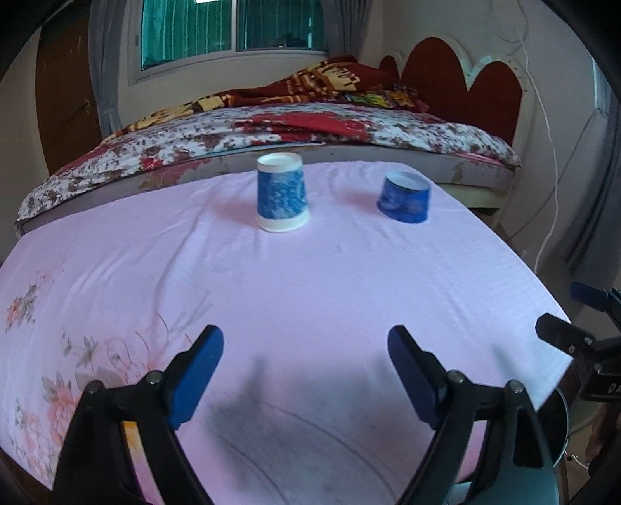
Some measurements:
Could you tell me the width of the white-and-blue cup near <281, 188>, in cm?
5.8

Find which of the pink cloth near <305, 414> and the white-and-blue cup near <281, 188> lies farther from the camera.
white-and-blue cup

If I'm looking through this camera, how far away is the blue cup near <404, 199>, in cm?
28.9

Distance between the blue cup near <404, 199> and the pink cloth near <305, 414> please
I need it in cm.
27.7

